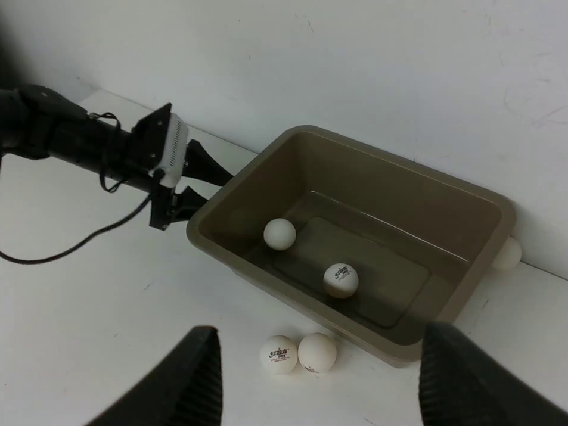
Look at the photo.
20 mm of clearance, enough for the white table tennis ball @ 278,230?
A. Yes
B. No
B
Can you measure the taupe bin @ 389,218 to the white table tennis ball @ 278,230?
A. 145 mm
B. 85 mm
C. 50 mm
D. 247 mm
A
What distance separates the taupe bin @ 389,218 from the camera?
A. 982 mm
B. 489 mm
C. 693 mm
C
